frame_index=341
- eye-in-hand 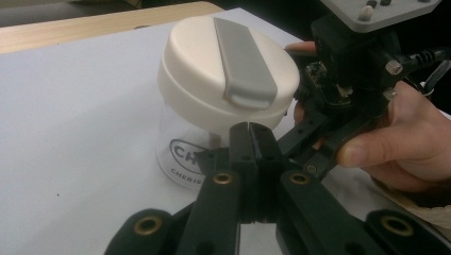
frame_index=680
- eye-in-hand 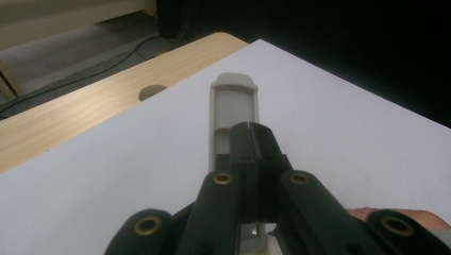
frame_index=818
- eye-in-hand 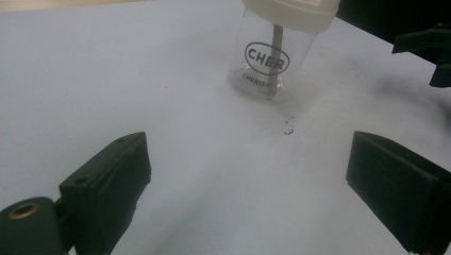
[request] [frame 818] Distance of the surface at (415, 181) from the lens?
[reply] 6 centimetres
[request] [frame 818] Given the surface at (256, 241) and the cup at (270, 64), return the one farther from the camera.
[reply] the cup at (270, 64)
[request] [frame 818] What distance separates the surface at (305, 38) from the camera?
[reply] 21 centimetres
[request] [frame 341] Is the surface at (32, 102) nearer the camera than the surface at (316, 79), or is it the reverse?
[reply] the surface at (316, 79)
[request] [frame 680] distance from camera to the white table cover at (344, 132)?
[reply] 32 centimetres
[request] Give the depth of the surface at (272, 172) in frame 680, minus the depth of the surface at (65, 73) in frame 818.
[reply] -13 centimetres
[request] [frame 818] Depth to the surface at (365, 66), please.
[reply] 38 centimetres
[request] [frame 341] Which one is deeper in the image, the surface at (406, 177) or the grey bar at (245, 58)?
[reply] the surface at (406, 177)
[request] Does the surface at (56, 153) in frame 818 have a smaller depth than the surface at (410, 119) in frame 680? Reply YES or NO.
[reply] YES
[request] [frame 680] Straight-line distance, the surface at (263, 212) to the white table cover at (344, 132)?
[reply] 28 centimetres
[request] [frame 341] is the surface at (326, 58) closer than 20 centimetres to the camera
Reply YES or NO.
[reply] YES
